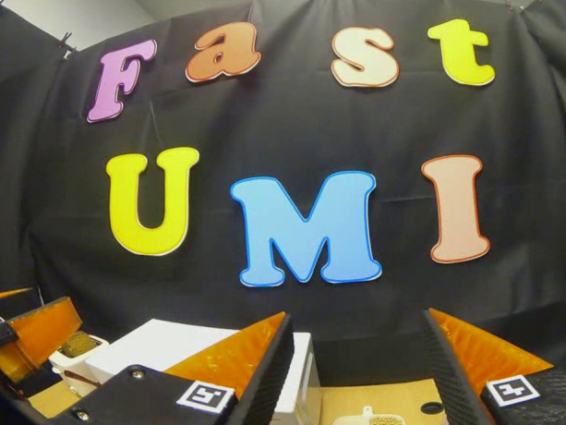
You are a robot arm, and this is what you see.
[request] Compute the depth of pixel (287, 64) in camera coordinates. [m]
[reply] roughly 0.624m
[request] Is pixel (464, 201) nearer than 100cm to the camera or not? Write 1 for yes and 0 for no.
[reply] 1
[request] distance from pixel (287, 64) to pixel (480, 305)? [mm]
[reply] roughly 795mm
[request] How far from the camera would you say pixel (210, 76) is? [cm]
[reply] roughly 64.6cm
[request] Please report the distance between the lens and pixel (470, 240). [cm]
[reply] roughly 55.1cm
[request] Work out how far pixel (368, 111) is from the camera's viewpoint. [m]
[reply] roughly 0.594m
